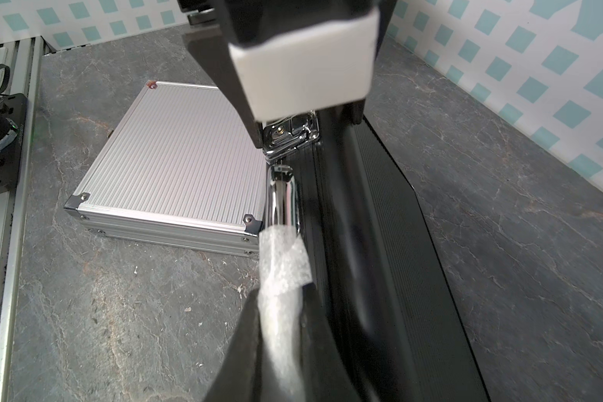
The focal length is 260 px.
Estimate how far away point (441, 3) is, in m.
0.508
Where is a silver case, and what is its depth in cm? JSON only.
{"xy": [171, 186], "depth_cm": 28.3}
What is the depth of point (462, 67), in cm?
50.6
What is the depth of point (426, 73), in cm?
50.7
